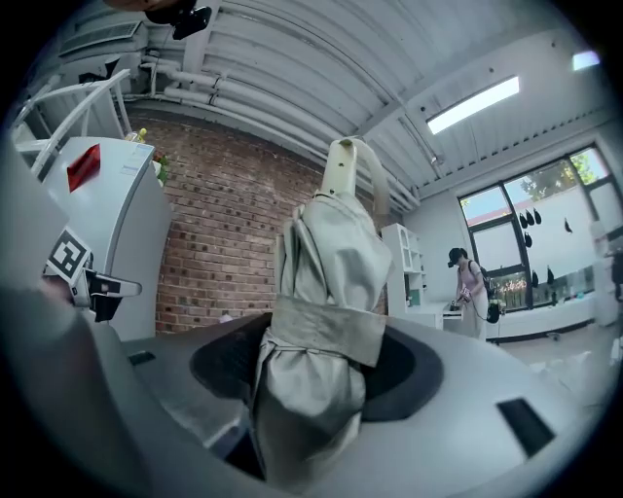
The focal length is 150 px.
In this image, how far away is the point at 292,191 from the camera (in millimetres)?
1446

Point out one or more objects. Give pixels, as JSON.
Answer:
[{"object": "umbrella", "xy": [331, 258]}]

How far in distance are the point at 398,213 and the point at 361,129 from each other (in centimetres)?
205.0

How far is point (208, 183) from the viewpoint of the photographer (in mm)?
985

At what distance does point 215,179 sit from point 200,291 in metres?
0.871

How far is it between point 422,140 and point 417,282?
2247 millimetres

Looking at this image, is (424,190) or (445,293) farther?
(424,190)

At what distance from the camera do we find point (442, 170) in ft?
6.912

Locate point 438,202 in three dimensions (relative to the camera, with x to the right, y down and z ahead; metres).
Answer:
(2.529, -0.793, 2.406)

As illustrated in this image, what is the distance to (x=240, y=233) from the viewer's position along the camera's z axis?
1.056m

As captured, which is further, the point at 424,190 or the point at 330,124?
the point at 424,190

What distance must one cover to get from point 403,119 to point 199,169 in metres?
2.356

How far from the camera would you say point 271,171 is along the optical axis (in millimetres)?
1359

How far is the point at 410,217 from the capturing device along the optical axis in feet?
9.388

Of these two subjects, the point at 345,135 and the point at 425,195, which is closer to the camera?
the point at 345,135

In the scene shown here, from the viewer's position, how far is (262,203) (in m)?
1.220

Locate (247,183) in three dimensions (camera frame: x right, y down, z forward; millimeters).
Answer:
(-582, -517, 1185)

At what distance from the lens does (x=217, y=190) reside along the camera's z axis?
101.8 centimetres
